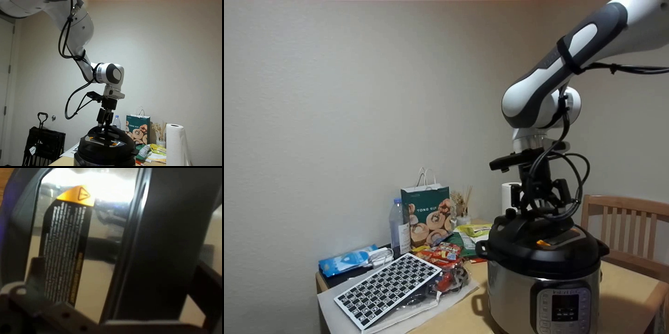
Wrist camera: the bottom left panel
Depth comparison between the surface at (41,321) and the broad black lid handle seen at (175,217): which is farther?
The broad black lid handle seen at (175,217), by depth.

Could you tell me how far apart the surface at (175,310) and the broad black lid handle seen at (175,217) really are? No need to be exact.
Roughly 5 centimetres in a straight line.

What's the camera depth reading for the surface at (195,192)? No need to be exact.
Roughly 14 centimetres from the viewpoint.

Find the distance between the surface at (2,319) and the camera. No need to be exact.
11 centimetres or so.

Give me the range from the camera to the surface at (16,264). No need to be exact.
It's about 20 centimetres away.

the camera and the surface at (175,310) less than 9 centimetres apart?
No

Depth of the surface at (83,237) from the viewer? No need to be exact.
I'd estimate 19 centimetres.

